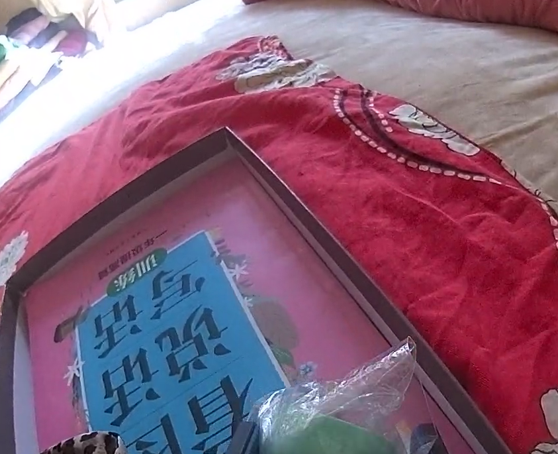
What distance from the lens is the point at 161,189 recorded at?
0.319 m

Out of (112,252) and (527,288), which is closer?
(527,288)

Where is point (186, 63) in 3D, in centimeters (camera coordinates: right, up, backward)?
(-17.5, 30.7, -70.2)

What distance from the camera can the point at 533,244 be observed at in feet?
0.561

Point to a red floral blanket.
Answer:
(414, 192)

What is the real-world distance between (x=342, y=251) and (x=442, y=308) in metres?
0.052

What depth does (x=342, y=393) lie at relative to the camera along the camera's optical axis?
0.313ft

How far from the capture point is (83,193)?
1.407 ft

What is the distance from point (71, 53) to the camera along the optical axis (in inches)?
76.19

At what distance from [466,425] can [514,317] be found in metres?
0.062

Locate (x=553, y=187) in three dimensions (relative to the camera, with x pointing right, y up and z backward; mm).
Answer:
(160, 32, -205)

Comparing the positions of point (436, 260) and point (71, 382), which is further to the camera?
point (71, 382)

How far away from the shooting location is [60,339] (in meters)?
0.256

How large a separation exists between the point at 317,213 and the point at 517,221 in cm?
11.5

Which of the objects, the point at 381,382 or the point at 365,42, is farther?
the point at 365,42

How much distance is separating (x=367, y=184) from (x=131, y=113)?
1.340ft

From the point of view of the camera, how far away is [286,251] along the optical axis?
234mm

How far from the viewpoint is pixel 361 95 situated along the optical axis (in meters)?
0.339
